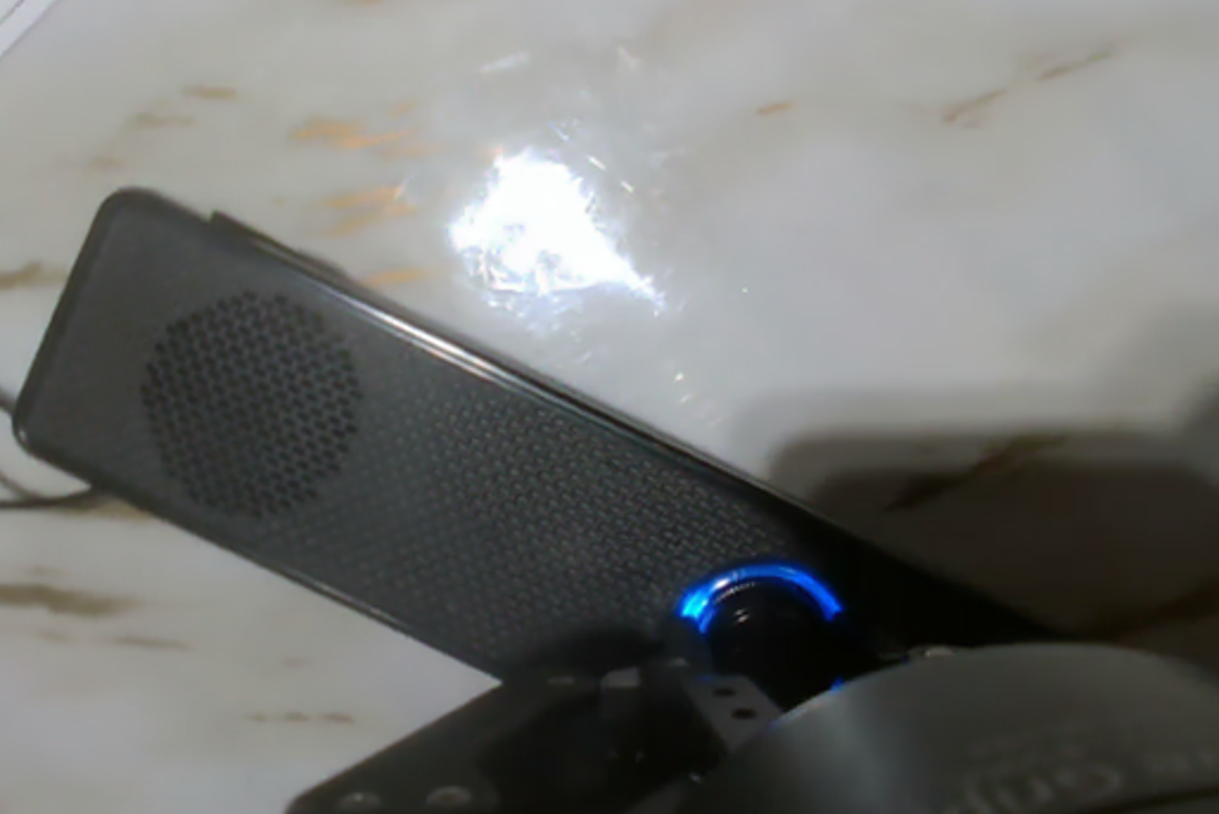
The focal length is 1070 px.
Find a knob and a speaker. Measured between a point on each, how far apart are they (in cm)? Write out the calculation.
Knob: at (757, 606), depth ≈ 21.7 cm
Speaker: at (321, 463), depth ≈ 22.8 cm
Difference in the image plane ≈ 9.5 cm
Depth difference = 22.8 − 21.7 = 1.1 cm
Distance = √(difference in the image plane² + depth difference²) = √(9.5² + 1.1²) = 9.6 cm
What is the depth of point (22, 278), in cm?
27.8
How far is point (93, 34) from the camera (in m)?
0.271
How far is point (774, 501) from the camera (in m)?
0.226
